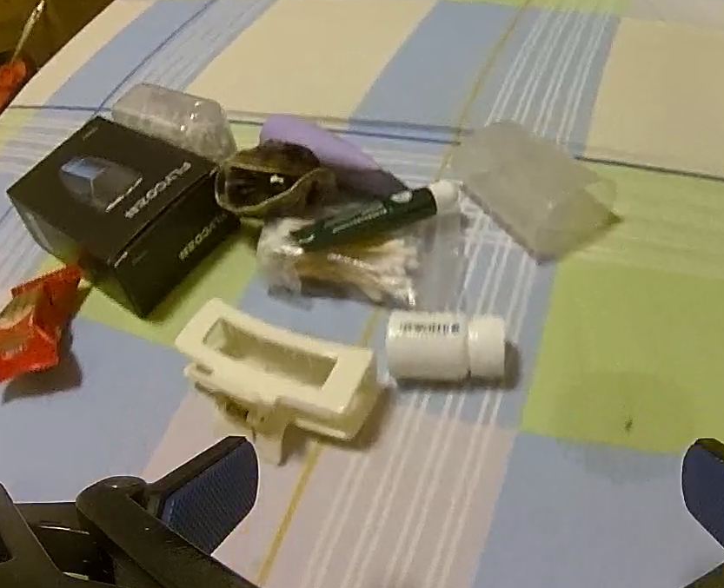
### How far would I have to move to get from the point at column 587, row 498 to the point at column 117, row 24 in a straight line, in inches? A rough figure will do. Don't use digits.
twenty-three inches

### what is the distance from camera to the point at column 656, row 31 minus the distance to the point at column 468, row 280
In inches, please. A rough figure will do. Don't use digits.
five inches

### Has the point at column 117, row 24 got more than 10 inches of space between it and the camera?
yes

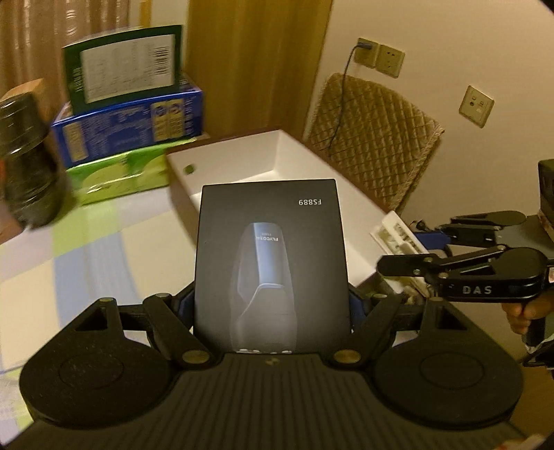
### How far would I have to move to get from the point at column 297, row 369 to the point at column 218, row 221 in a straight line, in inches? A rough figure will do. Don't use digits.
four inches

### Has the point at column 479, row 150 got more than 9 inches of space between it and the camera?
yes

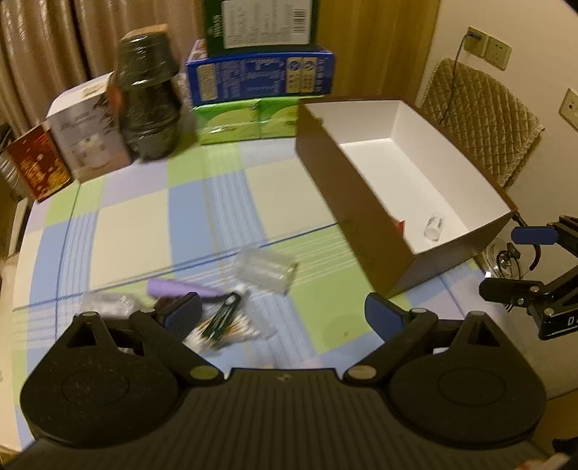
### How far would I have to move to get from the point at column 406, row 204 to the point at column 470, row 235 in a straight line, in inches? A rough figure will do. Don't use digits.
seven inches

### Has the point at column 406, row 204 got more than 32 inches of space between it and the camera?
no

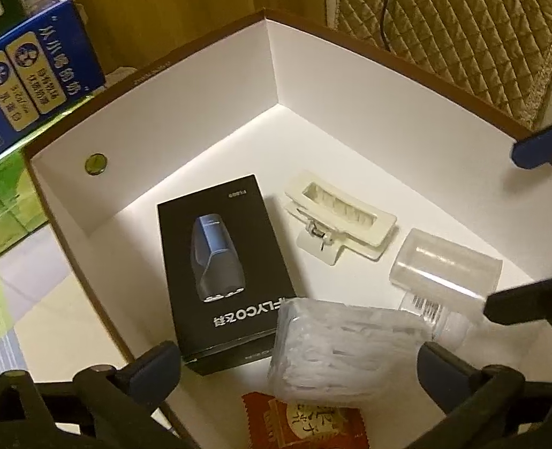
### How far would I have to move to get from the point at column 494, row 404 to the point at column 169, row 152 in a straight line, in inches? A rough figure will do. Don't use digits.
fourteen inches

### Has the point at column 169, row 152 got more than 10 inches of space between it and the camera?
yes

